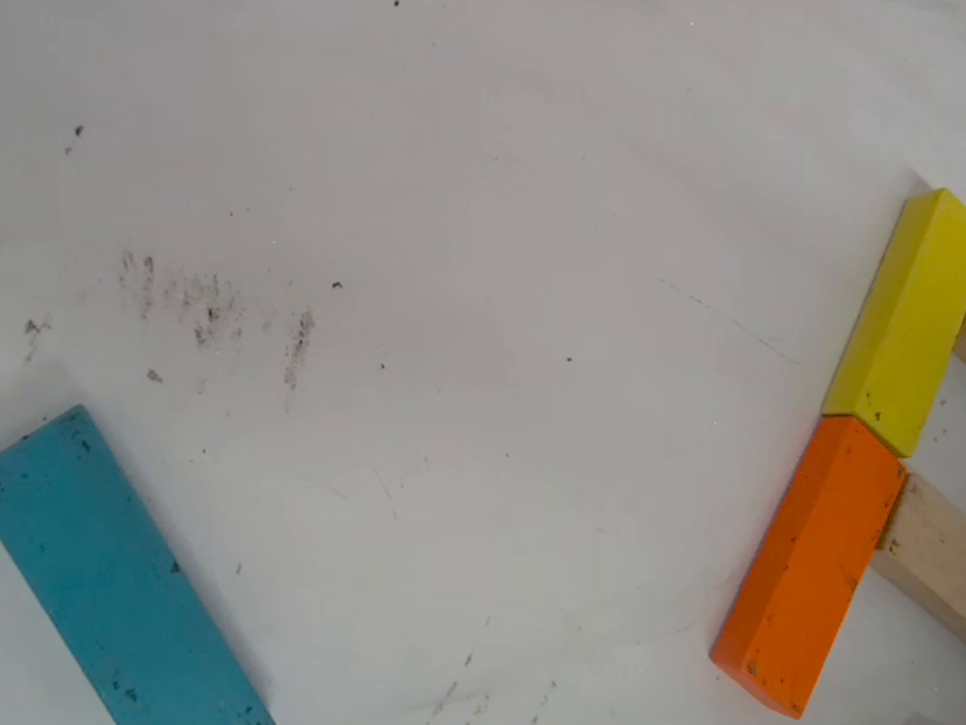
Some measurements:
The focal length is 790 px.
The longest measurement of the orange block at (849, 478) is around four inches.
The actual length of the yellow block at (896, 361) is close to three inches.
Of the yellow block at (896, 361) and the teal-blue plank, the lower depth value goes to the teal-blue plank.
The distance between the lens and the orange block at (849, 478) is ten inches.
